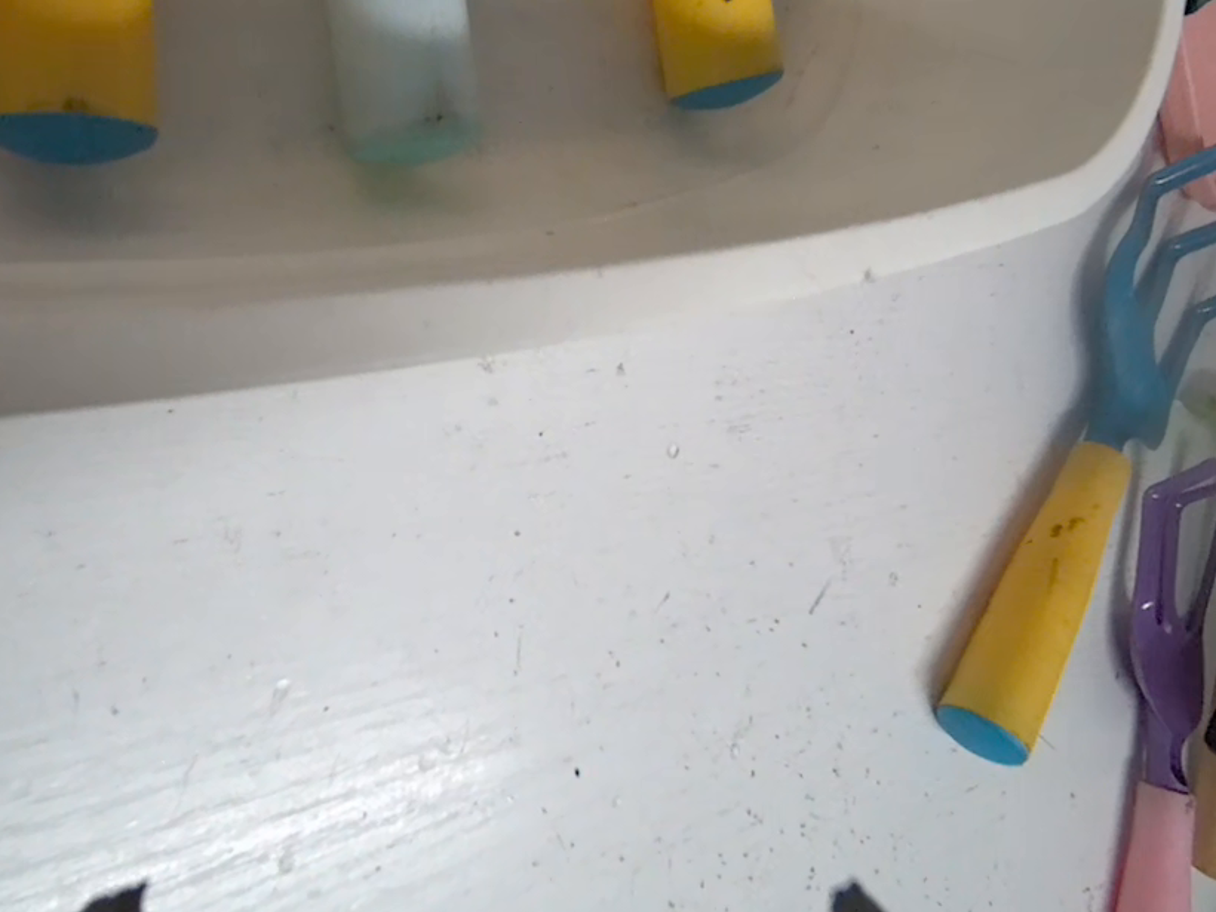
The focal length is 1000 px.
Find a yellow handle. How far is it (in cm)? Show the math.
Pixel: (1007, 675)
Edges: (975, 752), (1100, 446)
Span in pixels = √((1100 − 975)² + (752 − 446)²) = 331 px
True span ≈ 10.2 cm
Distance from the camera = focal length × true span / span in pixels = 1000 × 10.2 / 331 = 30.8 cm
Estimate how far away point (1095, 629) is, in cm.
34.6
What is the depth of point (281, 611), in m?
0.185
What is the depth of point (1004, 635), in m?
0.291
